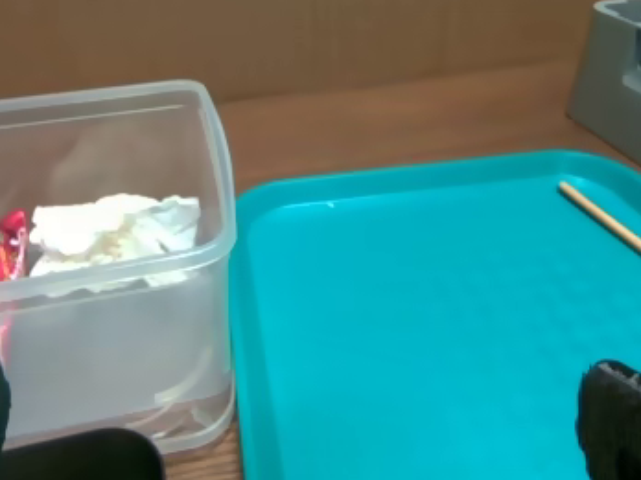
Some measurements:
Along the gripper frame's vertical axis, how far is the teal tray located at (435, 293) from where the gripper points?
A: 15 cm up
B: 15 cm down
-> B
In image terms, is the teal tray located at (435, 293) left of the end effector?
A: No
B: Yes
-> A
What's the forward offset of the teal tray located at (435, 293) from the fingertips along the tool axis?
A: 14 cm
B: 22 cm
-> B
